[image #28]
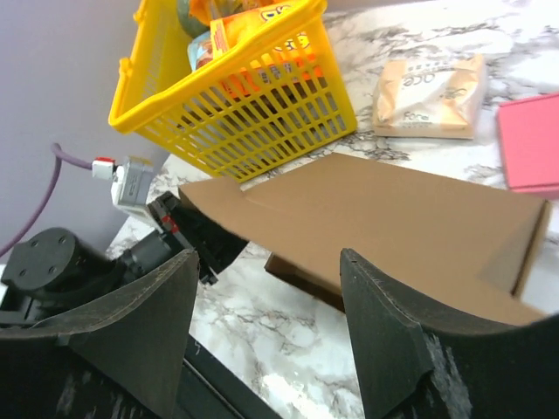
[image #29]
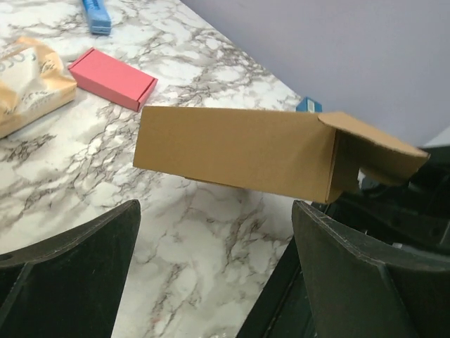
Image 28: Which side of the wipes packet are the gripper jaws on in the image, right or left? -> Left.
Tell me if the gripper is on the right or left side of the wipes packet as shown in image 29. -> Right.
